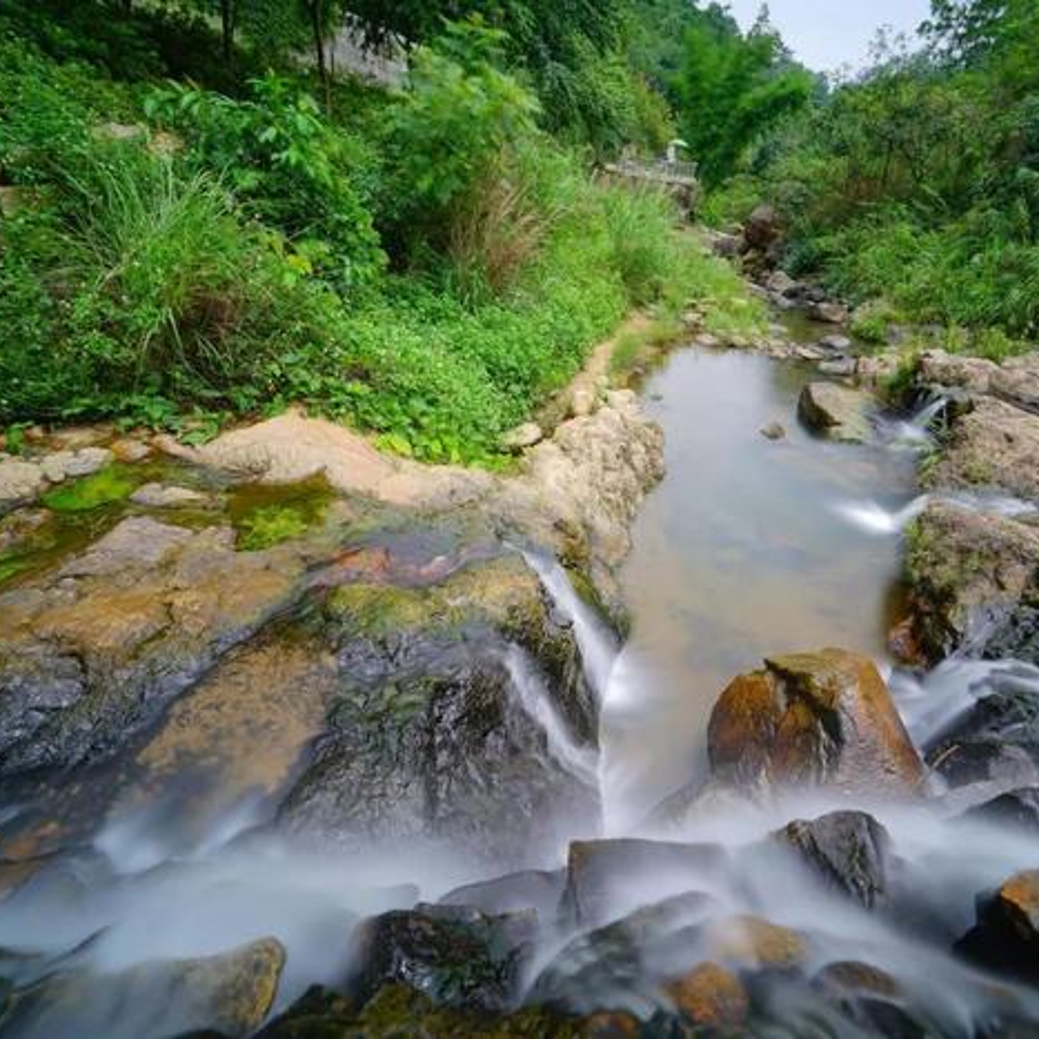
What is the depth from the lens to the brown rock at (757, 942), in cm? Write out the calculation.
Edge pixels: (710, 944), (806, 944)
True size parallel to the image plane ≈ 28.3 cm
Size in pixels = 806 − 710 = 96 px
Focal length ≈ 620 px
Depth = focal length × true size ÷ size in pixels = 620 × 28.3 ÷ 96 = 182.8 cm
